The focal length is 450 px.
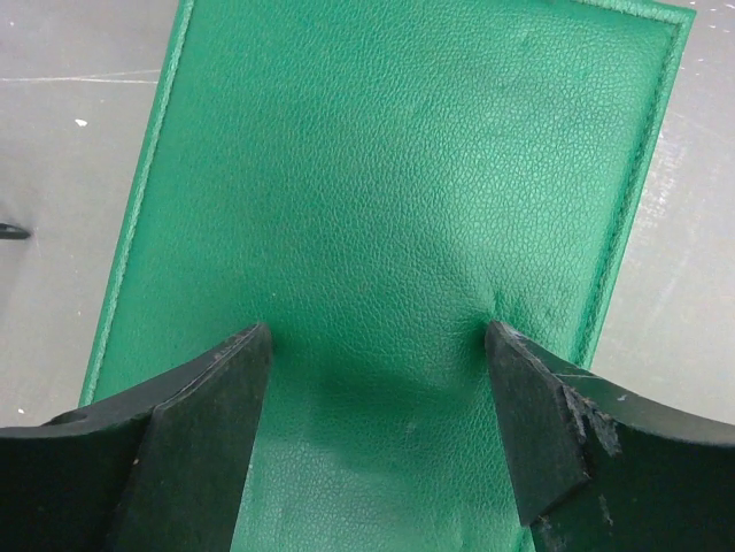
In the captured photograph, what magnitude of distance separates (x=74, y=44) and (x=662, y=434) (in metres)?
0.318

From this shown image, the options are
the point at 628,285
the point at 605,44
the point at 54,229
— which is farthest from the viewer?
the point at 54,229

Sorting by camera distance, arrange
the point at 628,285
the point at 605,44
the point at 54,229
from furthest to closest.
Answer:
the point at 54,229 → the point at 628,285 → the point at 605,44

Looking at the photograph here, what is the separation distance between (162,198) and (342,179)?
6.5 centimetres

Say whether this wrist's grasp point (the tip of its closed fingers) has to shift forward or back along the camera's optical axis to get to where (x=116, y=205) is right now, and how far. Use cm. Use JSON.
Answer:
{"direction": "forward", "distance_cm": 10.0}

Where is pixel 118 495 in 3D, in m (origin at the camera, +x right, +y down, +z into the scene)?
(-0.037, 0.032, 0.065)

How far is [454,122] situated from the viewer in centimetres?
15.0

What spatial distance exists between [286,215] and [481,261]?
0.225 ft

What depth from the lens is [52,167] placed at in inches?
9.89

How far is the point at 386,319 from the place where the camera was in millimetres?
154

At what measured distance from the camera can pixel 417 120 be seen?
0.495 ft

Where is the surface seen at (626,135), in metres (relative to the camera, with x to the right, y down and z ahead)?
(0.084, -0.047, 0.147)

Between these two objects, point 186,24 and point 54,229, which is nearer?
point 186,24

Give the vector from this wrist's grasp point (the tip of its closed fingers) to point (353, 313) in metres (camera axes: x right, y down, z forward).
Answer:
(-0.008, -0.007, 0.005)

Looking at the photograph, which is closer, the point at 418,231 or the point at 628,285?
the point at 418,231

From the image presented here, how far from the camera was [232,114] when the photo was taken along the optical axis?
0.155 m

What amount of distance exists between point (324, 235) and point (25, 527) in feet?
0.373

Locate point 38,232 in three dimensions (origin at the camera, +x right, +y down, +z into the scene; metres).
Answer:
(-0.191, -0.025, 0.253)

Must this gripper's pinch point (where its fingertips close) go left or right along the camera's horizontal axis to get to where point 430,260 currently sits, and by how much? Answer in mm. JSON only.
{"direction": "right", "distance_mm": 18}

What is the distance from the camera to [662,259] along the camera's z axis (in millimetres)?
227

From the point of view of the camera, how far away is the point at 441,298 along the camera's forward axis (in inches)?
5.99

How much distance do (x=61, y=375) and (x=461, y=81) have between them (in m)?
0.262

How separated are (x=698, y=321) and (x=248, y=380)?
0.737ft

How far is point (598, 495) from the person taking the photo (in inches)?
2.88

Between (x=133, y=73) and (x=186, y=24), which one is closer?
(x=186, y=24)

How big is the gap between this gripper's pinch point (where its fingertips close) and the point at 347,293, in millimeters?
17

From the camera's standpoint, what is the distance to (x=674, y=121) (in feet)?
0.739
